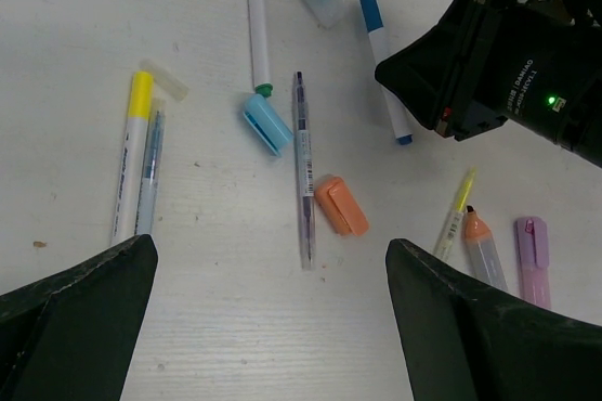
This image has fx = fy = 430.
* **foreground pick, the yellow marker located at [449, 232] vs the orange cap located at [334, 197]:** the orange cap
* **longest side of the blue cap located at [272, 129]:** 40 mm
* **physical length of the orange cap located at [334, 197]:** 45 mm
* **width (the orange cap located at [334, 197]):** 23 mm
